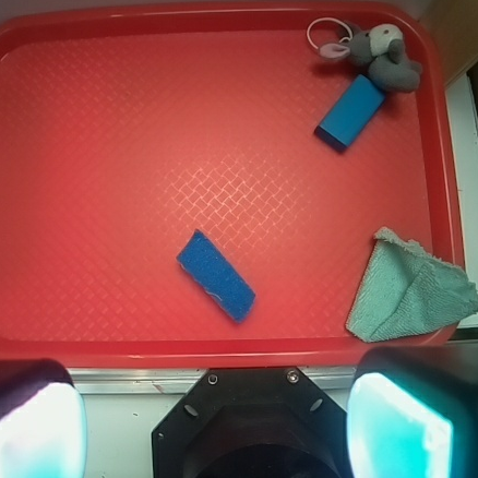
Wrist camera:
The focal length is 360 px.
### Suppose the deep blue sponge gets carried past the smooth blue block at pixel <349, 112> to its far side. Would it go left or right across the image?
right

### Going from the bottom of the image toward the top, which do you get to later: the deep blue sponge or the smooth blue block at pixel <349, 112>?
the smooth blue block

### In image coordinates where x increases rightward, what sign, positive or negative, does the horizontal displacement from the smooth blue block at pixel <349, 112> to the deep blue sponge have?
negative

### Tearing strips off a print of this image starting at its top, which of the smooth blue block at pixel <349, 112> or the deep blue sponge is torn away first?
the smooth blue block

